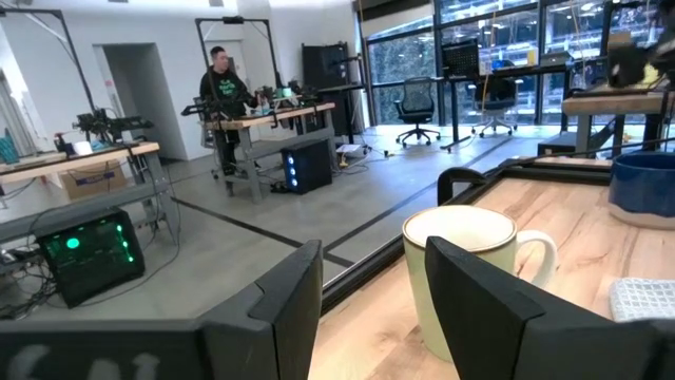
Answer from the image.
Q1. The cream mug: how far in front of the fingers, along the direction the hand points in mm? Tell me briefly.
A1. 164 millimeters ahead.

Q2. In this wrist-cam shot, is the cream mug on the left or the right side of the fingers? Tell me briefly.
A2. Right, judging by the image.

